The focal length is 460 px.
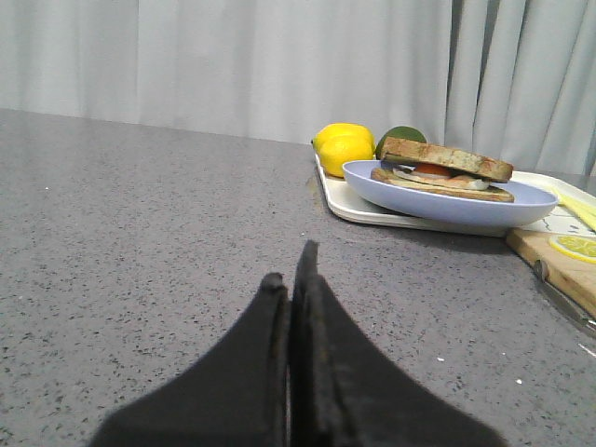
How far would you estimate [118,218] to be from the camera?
1.329 feet

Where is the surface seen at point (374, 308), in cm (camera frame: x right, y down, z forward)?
(5.2, 7.3, 31.3)

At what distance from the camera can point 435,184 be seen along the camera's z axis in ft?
1.602

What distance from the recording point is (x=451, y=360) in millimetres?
270

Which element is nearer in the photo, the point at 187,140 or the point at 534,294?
the point at 534,294

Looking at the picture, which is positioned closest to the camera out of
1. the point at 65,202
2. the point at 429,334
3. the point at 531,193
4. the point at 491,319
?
the point at 429,334

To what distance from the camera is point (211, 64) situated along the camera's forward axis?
742 millimetres

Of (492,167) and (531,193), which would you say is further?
(531,193)

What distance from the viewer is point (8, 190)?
1.427 feet

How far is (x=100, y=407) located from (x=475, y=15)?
746 millimetres

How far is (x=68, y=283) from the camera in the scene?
0.299m

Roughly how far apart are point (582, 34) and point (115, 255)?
795 mm

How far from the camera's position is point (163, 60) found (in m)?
0.734

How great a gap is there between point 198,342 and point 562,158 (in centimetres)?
80.2

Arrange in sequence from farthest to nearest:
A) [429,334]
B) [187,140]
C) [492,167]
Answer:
[187,140], [492,167], [429,334]

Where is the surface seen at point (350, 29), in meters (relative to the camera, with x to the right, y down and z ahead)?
(0.083, -0.277, 0.734)

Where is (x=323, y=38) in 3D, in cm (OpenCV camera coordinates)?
(4.0, -26.4, 73.8)

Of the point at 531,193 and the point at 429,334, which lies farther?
the point at 531,193

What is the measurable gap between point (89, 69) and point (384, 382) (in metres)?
0.789

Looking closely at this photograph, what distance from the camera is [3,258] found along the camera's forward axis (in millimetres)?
318

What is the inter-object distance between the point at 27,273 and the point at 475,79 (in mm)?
711

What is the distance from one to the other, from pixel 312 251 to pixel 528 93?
0.777 m

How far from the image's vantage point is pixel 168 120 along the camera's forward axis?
2.527 feet
